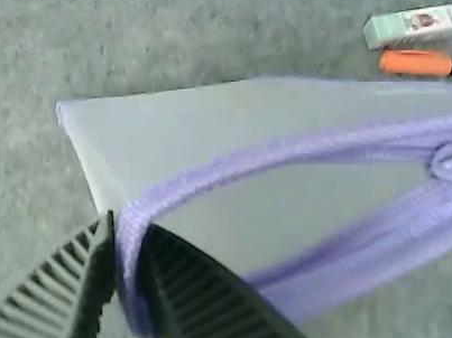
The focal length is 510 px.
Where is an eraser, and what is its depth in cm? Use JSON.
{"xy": [430, 24], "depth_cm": 31.4}
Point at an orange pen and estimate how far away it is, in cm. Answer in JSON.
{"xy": [397, 60], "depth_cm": 31.4}
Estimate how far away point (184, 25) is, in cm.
33.3
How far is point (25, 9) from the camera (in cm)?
34.0
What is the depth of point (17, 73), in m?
0.328
